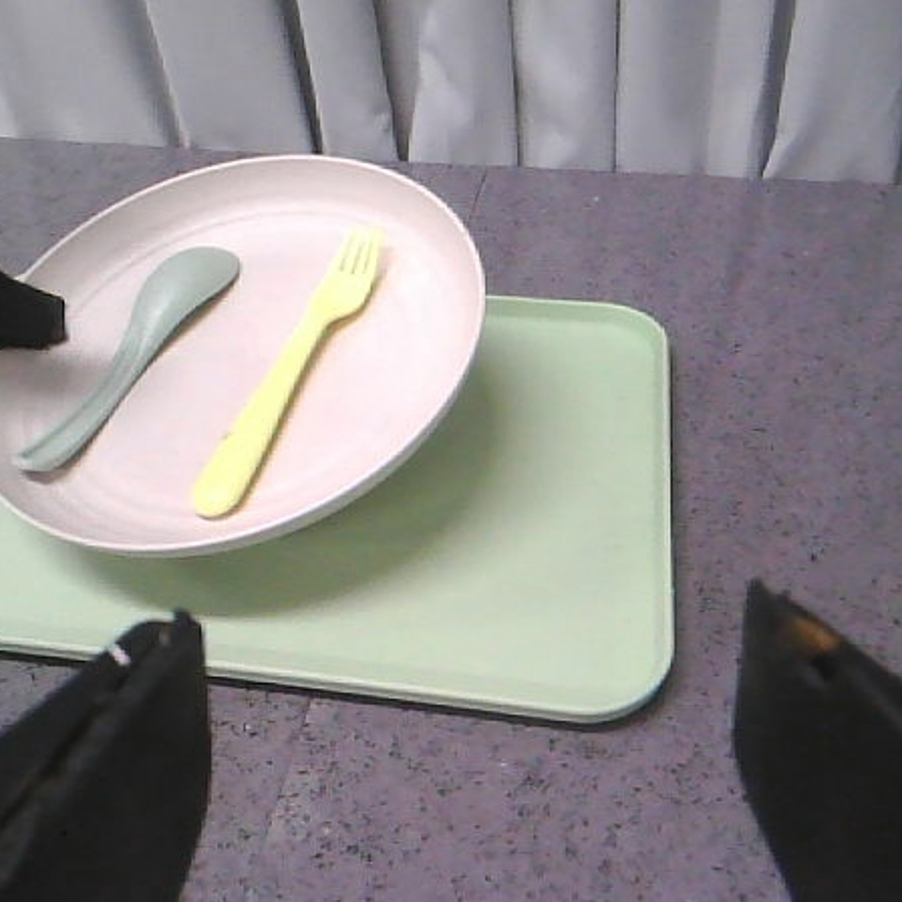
1. Give the along-axis distance from the fingertip plane to the tray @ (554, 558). Report lengths in inches.
10.4 inches
2. Give the along-axis distance from the fingertip plane to the fork. Report lengths in inches.
12.6 inches
3. Give the along-axis distance from the fingertip plane to the plate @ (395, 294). Report lengths in inches.
13.8 inches
4. Tell me the sideways offset of the plate relative to the end effector. Report lengths in inches.
1.2 inches left
